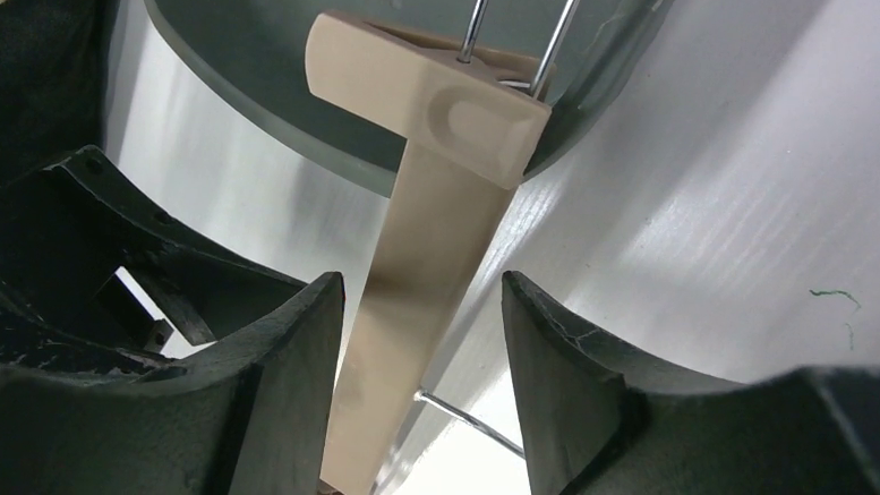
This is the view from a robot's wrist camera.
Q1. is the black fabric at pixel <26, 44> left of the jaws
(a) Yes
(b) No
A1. a

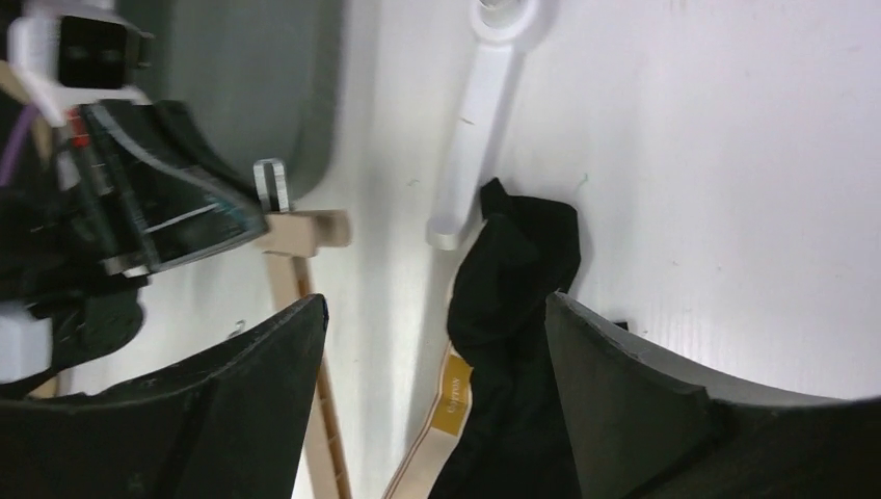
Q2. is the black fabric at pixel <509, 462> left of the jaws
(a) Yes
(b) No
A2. b

